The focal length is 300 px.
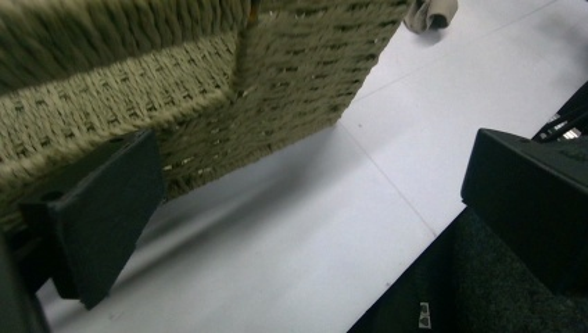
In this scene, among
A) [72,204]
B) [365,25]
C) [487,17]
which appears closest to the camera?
[72,204]

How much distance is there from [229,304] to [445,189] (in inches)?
6.35

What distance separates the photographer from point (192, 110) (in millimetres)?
107

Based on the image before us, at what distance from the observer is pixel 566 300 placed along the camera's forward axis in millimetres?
191

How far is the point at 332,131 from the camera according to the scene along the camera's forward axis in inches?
8.13

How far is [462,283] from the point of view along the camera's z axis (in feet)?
0.747

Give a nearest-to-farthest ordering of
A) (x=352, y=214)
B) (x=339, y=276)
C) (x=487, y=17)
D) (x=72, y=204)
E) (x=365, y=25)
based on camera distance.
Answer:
(x=72, y=204)
(x=365, y=25)
(x=339, y=276)
(x=352, y=214)
(x=487, y=17)

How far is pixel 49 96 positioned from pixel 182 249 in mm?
109

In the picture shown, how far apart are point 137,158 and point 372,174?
0.506 feet

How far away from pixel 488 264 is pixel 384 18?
0.198m

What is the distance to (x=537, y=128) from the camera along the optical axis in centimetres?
28.0

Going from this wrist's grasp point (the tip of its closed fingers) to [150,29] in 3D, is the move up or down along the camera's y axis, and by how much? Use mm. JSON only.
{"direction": "up", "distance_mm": 27}

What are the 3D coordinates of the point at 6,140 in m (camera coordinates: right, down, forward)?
(-0.137, -0.012, 0.142)

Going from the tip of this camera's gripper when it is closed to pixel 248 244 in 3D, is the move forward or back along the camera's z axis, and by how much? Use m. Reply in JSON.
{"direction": "forward", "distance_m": 0.047}

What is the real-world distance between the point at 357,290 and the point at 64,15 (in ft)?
0.518

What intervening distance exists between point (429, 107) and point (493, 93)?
90 millimetres

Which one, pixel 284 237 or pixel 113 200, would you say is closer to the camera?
pixel 113 200

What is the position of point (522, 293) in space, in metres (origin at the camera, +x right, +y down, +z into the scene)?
(0.154, 0.086, 0.202)

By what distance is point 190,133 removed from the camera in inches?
4.67

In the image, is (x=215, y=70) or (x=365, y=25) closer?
(x=365, y=25)

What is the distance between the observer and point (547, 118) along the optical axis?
293 mm

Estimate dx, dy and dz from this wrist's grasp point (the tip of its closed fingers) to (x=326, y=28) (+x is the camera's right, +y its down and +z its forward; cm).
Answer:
(0.7, -4.7, 0.4)

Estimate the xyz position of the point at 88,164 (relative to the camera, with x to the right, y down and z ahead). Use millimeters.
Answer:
(-44, -1, 64)

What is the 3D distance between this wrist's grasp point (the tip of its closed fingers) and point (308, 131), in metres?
0.085

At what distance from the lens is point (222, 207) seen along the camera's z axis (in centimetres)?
16.0

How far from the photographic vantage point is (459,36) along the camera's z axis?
1.058 feet

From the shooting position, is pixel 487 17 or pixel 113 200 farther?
pixel 487 17
